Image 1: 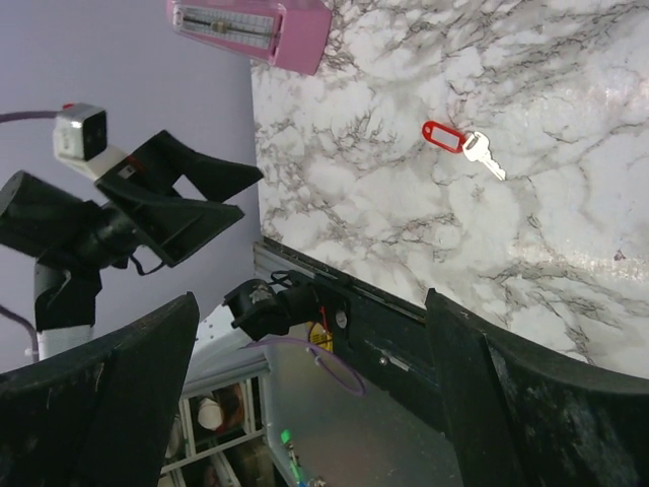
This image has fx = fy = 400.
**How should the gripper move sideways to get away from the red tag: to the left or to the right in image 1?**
left

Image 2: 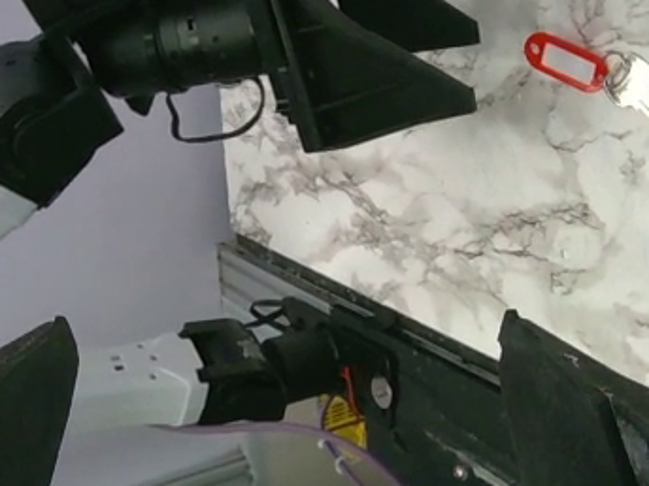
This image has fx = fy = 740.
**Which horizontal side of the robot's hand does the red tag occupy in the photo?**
right

